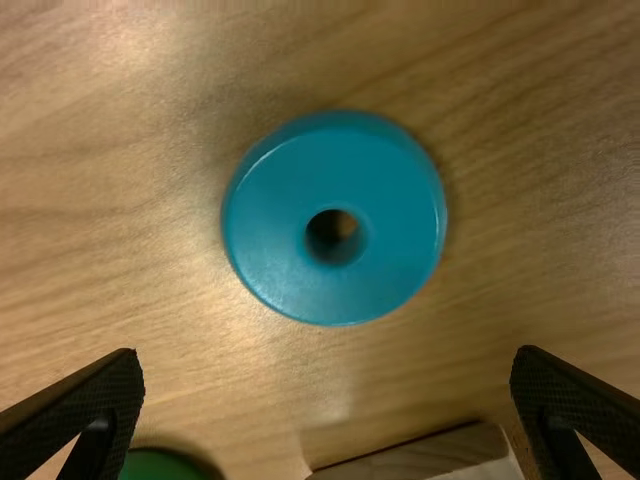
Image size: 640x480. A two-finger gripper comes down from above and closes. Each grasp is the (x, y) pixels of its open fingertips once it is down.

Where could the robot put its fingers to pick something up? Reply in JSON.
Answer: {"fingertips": [[192, 209], [471, 219]]}

